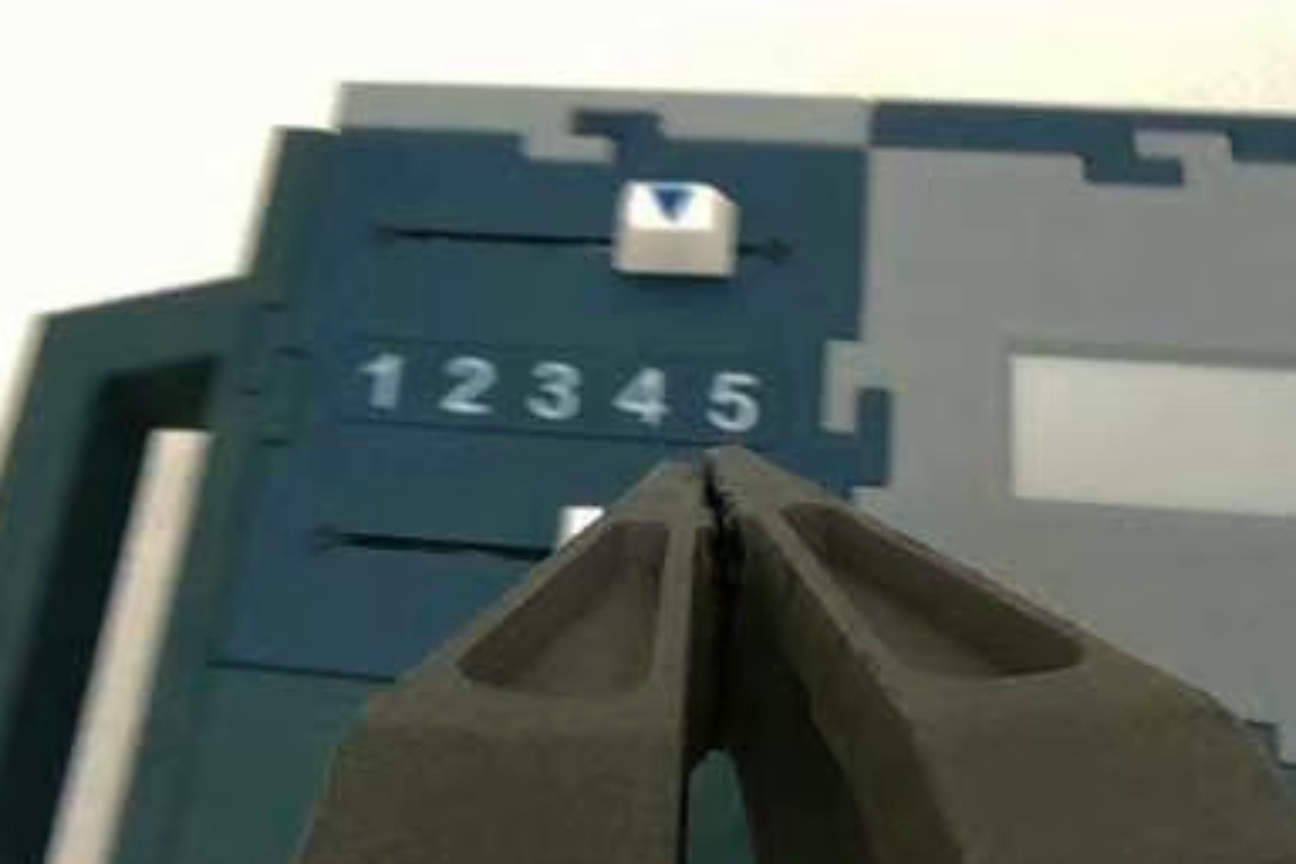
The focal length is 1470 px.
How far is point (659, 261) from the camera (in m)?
0.247
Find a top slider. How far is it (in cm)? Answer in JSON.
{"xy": [669, 227], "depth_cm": 24.1}
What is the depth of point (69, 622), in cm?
24.5
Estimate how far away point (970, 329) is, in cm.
24.3
